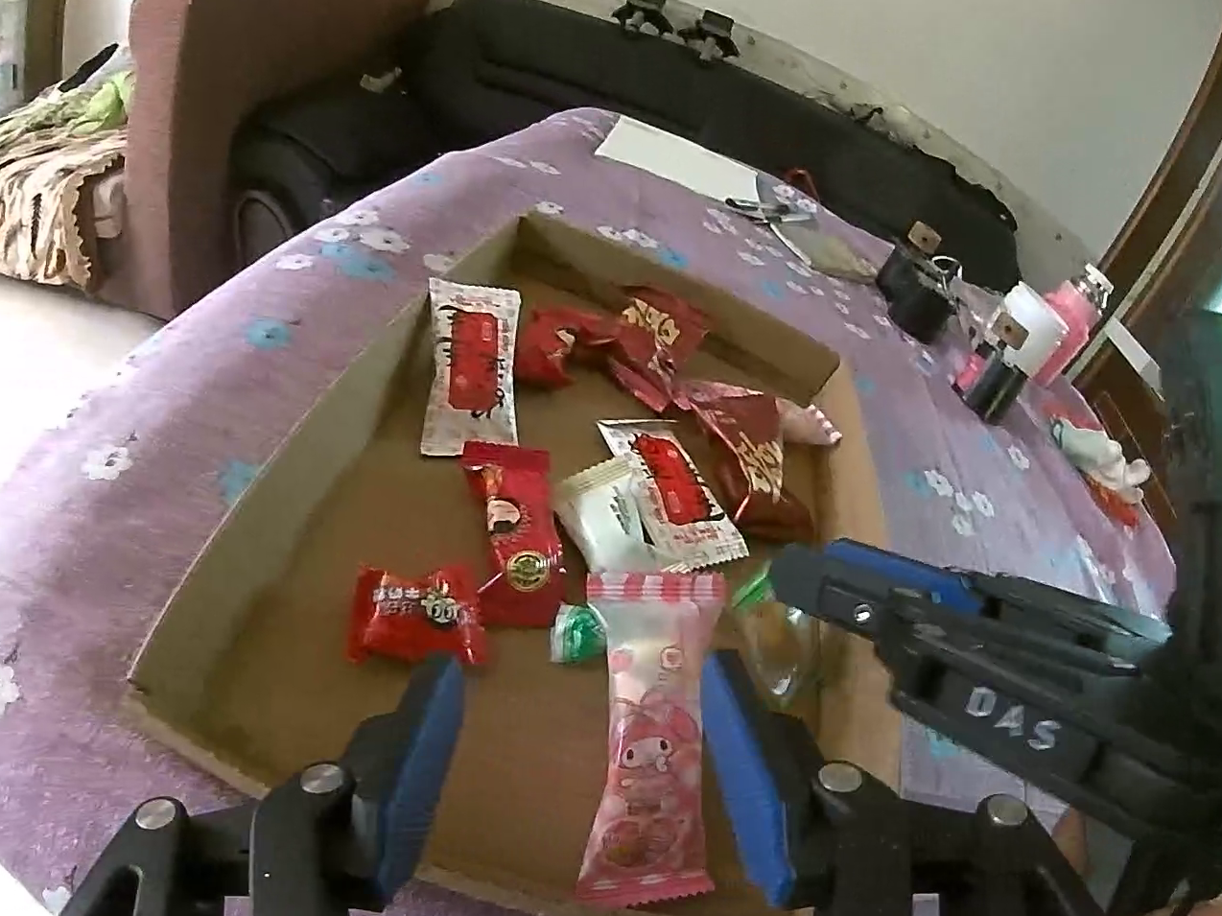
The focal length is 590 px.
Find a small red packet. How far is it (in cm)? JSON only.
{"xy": [418, 615], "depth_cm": 15.7}
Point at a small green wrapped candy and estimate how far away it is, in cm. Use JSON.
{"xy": [576, 634], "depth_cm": 17.7}
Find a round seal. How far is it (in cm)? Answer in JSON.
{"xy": [527, 572], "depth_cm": 17.7}
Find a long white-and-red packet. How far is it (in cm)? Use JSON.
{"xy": [472, 365], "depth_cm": 22.0}
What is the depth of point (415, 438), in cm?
21.9
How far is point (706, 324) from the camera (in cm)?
29.5
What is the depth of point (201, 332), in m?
0.213
